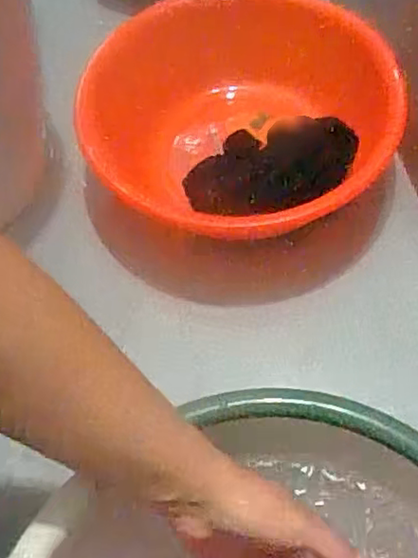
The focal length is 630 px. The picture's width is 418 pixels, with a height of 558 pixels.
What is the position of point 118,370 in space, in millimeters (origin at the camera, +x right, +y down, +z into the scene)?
(-53, 54, 378)

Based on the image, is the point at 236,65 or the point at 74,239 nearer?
the point at 74,239

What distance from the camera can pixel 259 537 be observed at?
0.399m

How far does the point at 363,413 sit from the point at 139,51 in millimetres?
534

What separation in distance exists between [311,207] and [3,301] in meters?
0.332

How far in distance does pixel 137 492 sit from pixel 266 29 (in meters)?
0.562

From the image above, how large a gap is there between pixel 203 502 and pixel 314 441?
0.153 meters

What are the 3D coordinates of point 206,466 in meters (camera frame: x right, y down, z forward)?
(-0.001, 0.114, 0.391)

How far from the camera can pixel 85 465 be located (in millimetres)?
390

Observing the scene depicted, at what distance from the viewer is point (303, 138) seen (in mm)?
661

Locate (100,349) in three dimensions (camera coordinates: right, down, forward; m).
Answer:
(-0.063, 0.040, 0.373)

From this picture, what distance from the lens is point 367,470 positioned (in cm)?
50.8

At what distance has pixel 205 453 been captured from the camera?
1.292 feet

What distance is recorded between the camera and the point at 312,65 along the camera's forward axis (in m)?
0.752

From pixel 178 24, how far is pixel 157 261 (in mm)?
291

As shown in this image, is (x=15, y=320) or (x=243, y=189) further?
(x=243, y=189)

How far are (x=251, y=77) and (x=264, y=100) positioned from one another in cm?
3.5

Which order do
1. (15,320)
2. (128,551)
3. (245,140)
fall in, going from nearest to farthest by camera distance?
(15,320), (128,551), (245,140)

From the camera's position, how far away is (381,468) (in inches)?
19.90

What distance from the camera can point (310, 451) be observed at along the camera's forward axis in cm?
51.2

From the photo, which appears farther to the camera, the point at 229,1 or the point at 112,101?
the point at 112,101

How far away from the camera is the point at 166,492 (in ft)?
1.289

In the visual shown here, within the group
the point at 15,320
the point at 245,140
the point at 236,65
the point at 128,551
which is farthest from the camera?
the point at 236,65
